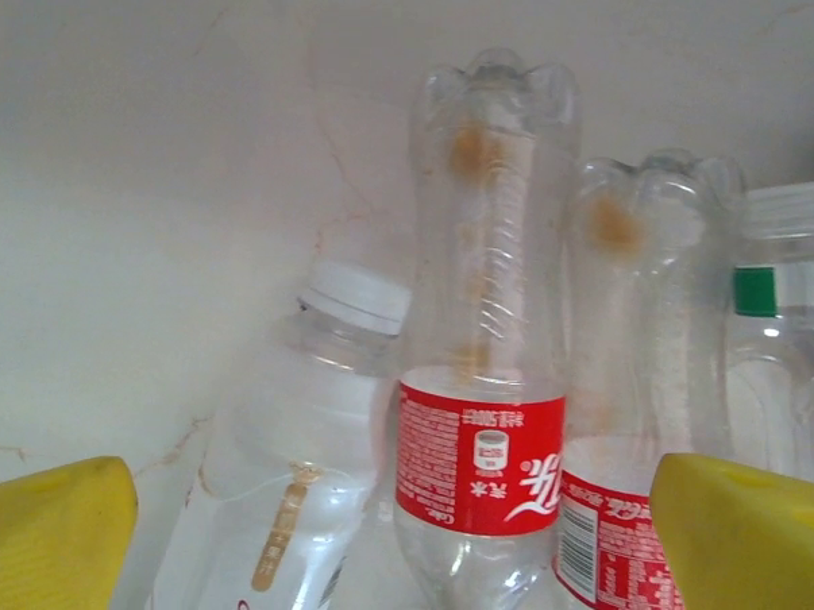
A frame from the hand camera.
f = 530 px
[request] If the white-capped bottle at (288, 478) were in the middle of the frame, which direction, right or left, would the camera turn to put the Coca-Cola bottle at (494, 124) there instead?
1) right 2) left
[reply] 1
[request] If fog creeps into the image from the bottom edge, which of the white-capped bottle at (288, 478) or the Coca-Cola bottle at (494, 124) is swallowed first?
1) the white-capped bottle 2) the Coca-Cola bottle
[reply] 1
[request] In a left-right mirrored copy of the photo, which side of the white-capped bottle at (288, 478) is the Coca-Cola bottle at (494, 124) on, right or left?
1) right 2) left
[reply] 2
